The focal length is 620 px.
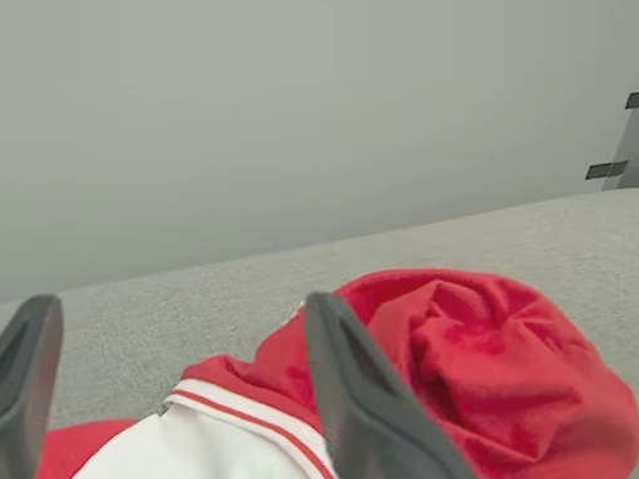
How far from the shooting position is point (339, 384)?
89 mm

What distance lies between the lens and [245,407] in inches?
10.64

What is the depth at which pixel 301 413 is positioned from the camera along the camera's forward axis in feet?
0.846

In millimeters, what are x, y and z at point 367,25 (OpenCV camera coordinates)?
(43, -212, 653)

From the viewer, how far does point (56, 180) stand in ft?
1.890

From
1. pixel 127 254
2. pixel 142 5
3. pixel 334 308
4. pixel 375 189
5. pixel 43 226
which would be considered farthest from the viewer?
pixel 375 189

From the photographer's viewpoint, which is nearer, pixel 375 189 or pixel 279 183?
pixel 279 183

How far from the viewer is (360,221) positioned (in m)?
0.774

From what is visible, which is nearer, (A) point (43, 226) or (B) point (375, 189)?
(A) point (43, 226)

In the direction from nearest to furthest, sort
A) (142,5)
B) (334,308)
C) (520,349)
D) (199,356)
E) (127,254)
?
(334,308), (520,349), (199,356), (142,5), (127,254)

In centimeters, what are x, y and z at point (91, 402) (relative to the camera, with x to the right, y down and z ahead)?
(-11.6, 8.5, 30.2)

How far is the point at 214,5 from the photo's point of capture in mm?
569

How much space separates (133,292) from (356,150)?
37.3cm

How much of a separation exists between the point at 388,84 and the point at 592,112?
0.294 metres

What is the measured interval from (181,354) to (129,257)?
1.099 feet

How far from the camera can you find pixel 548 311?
0.276 metres

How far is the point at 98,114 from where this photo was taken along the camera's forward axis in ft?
1.853

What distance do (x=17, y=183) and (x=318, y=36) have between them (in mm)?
329

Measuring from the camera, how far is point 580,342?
279 millimetres

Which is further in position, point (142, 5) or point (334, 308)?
point (142, 5)

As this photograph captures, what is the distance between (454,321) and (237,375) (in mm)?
103

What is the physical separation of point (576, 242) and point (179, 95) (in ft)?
1.188

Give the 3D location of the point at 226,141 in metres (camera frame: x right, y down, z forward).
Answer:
(-0.096, -0.103, 0.642)
